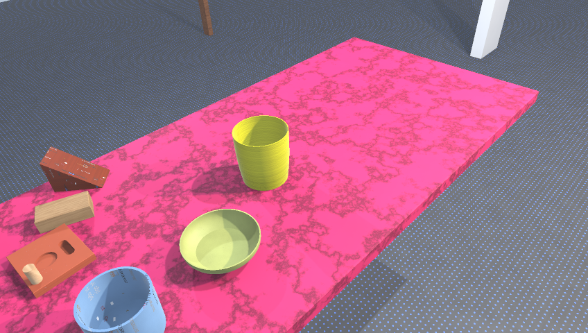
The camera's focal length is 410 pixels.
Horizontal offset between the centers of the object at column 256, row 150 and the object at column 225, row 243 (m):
0.17m
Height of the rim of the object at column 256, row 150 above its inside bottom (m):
0.09m
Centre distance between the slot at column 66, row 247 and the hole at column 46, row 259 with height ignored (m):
0.03m
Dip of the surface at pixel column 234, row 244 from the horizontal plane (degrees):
0 degrees
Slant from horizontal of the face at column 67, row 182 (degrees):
90 degrees
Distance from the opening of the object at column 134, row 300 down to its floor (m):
0.06m
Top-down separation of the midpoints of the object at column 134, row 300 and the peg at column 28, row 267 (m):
0.16m
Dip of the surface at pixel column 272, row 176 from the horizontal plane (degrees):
85 degrees
